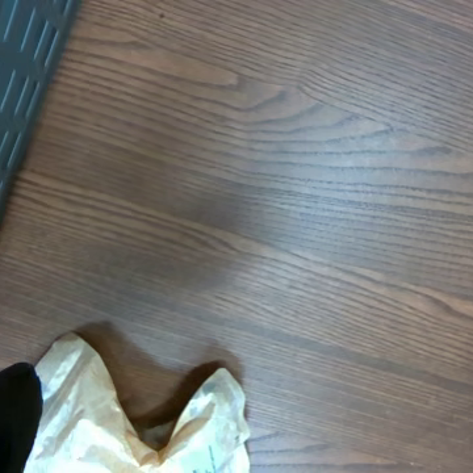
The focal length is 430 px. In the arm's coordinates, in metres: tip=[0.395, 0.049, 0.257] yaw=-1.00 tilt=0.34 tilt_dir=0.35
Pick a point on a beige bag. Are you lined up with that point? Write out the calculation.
Beige bag: pixel (90, 442)
Going straight down, the gripper lands at: (235, 239)
Error right in the picture ≈ -0.107 m
Error up in the picture ≈ -0.143 m
Picture right, in the arm's axes = (cos(yaw), sin(yaw)) = (cos(-1.00), sin(-1.00)) = (0.540, -0.841)
Picture up, in the arm's axes = (-sin(yaw), cos(yaw)) = (0.841, 0.540)
Move = error right * picture right + error up * picture up = -0.107 * (0.540, -0.841) + (-0.143) * (0.841, 0.540) = (-0.178, 0.013) m
Target = tip + move = (0.395, 0.049) + (-0.178, 0.013) = (0.217, 0.062) m
Length of the move = sqrt((-0.178)^2 + 0.013^2) = 0.178 m
Lined up (within 0.02 m)? 0.178 >= 0.02, so no
